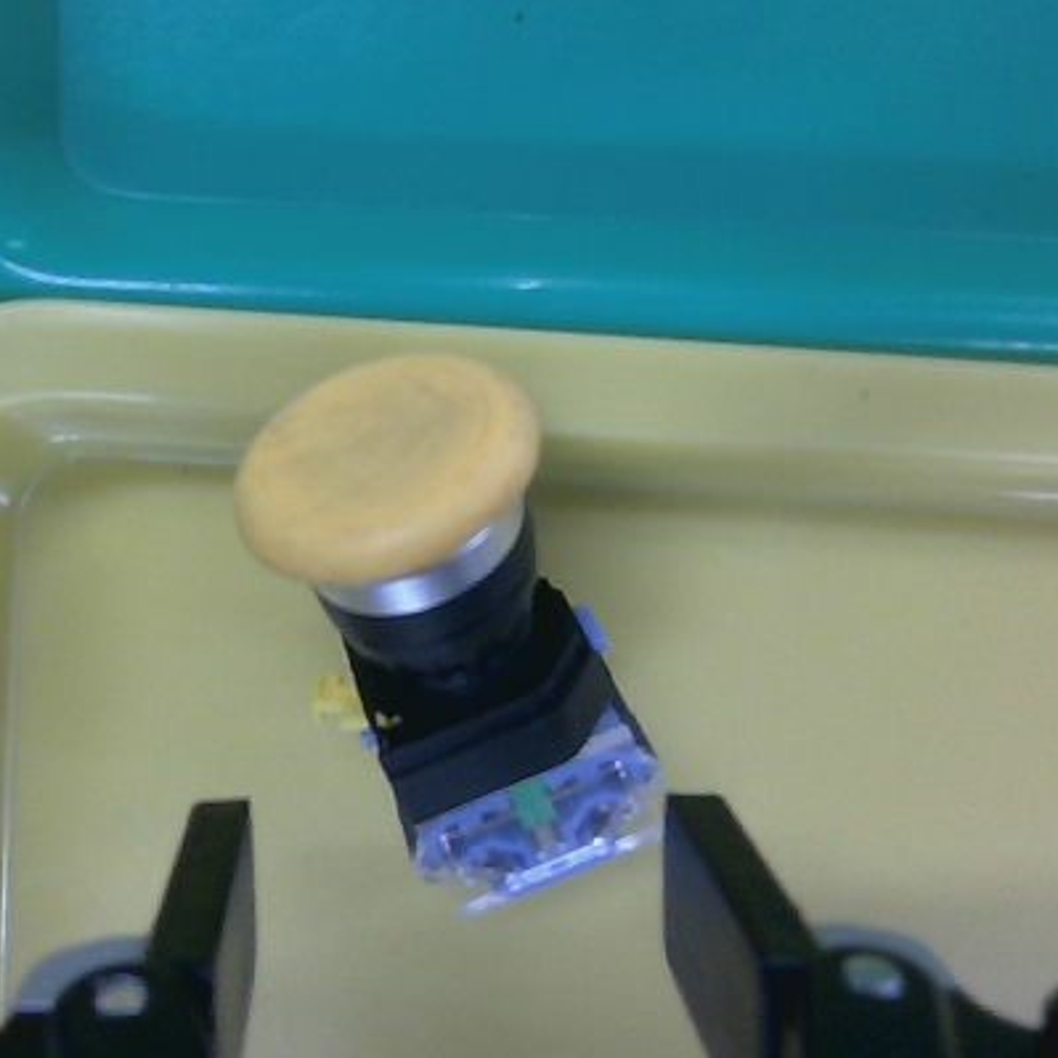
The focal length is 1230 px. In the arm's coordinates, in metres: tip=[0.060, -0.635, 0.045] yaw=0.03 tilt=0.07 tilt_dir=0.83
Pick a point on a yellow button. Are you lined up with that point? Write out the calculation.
Yellow button: at (404, 454)
Where the gripper would land: (448, 837)
Gap right in the picture ≈ -0.006 m
Gap up in the picture ≈ 0.055 m
Picture right, in the arm's axes = (cos(yaw), sin(yaw)) = (cos(0.03), sin(0.03)) = (1.000, 0.030)
Picture up, in the arm's axes = (-sin(yaw), cos(yaw)) = (-0.030, 1.000)
Move = gap right × picture right + gap up × picture up = -0.006 × (1.000, 0.030) + 0.055 × (-0.030, 1.000) = (-0.008, 0.055) m
Target = tip + move = (0.060, -0.635) + (-0.008, 0.055) = (0.052, -0.580) m
Distance to move = √((-0.008)² + 0.055²) = 0.056 m
Lined up (within 0.02 m)? 0.056 ≥ 0.02, so no
